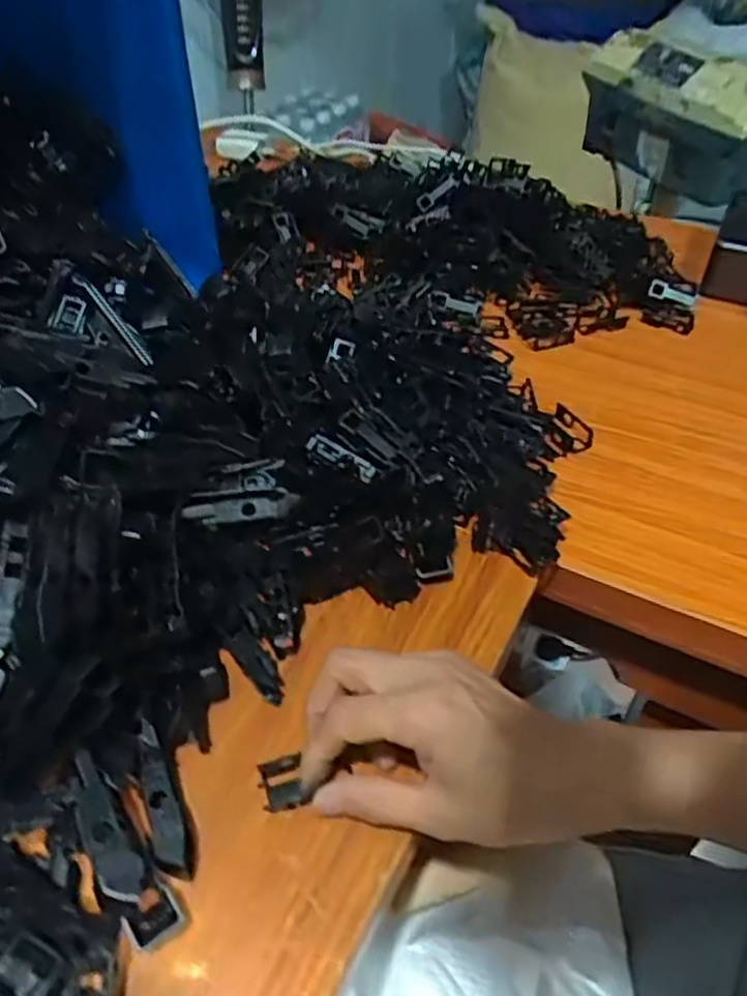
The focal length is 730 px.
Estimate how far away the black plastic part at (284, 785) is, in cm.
31.5
